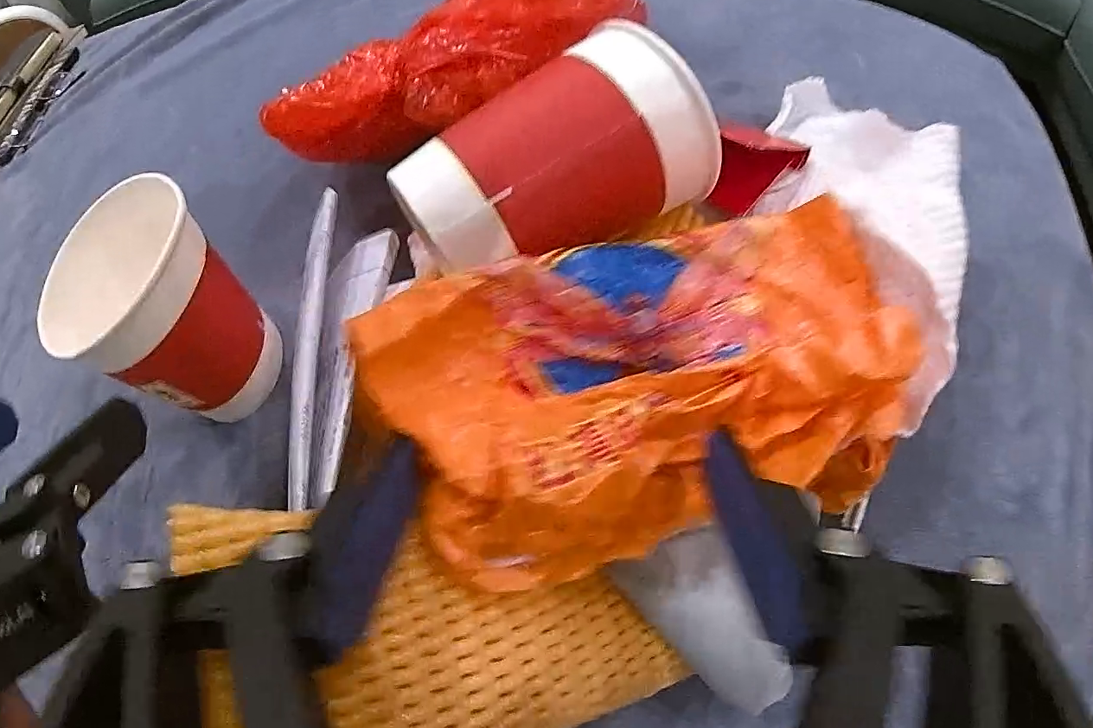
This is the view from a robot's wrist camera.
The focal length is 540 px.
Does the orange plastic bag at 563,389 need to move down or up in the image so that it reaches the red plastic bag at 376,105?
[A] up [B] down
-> [A] up
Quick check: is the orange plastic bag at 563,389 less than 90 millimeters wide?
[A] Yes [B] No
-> [A] Yes
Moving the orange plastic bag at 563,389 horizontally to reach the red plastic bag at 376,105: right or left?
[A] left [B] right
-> [A] left
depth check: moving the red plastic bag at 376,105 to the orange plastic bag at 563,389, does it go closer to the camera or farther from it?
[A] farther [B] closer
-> [B] closer
